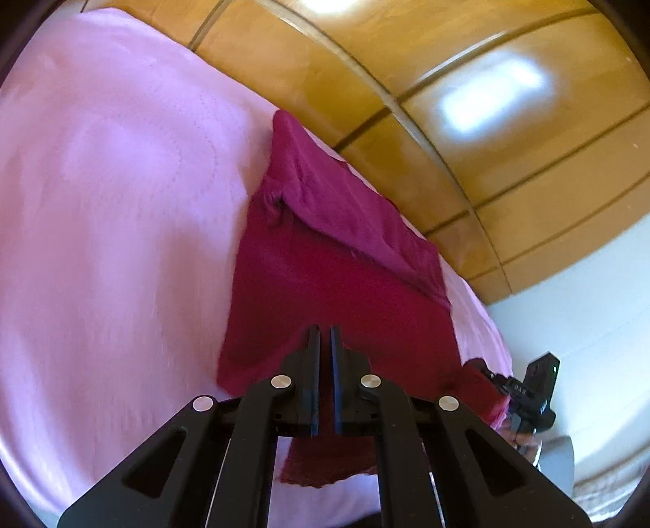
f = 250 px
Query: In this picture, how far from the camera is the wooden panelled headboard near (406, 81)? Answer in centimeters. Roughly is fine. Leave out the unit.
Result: 38
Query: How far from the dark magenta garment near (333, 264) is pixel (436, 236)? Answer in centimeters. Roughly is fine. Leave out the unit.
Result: 62
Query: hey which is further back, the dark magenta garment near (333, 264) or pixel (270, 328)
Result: dark magenta garment near (333, 264)
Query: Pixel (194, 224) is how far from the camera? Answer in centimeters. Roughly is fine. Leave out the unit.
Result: 17
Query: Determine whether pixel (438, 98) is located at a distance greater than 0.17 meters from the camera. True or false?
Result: true
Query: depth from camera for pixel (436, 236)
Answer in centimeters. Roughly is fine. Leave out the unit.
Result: 76
